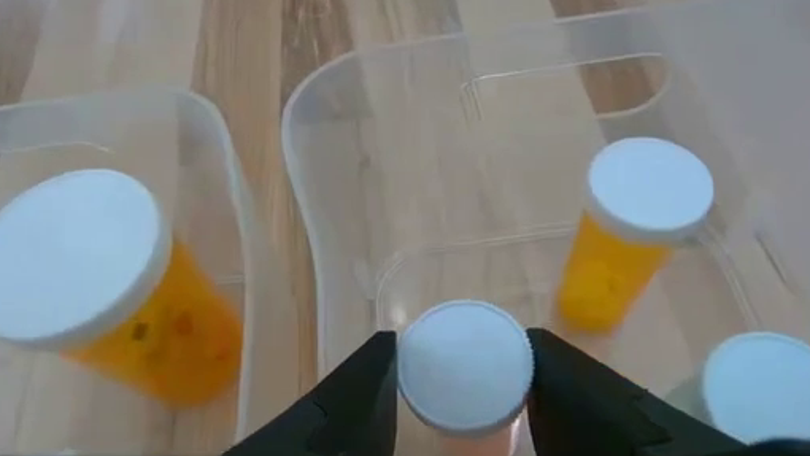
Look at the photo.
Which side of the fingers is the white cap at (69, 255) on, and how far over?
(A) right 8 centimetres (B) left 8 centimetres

(B)

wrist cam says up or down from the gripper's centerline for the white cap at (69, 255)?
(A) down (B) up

(B)

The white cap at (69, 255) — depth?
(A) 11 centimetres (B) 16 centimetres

(A)

